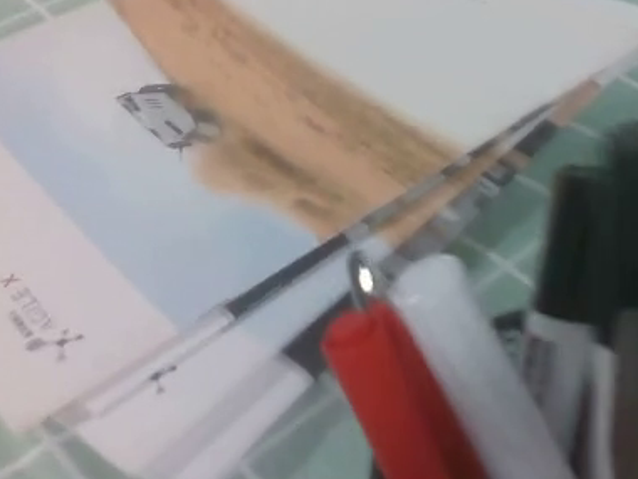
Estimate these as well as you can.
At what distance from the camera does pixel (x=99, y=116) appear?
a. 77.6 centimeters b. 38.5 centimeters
b
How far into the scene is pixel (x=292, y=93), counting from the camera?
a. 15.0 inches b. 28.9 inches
a
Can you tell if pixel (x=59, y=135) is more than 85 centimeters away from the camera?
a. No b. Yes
a
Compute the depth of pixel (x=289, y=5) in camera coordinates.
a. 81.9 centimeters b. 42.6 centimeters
b
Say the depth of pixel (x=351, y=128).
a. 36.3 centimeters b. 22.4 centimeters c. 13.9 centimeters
a
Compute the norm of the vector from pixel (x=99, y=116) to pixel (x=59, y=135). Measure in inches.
0.6 inches
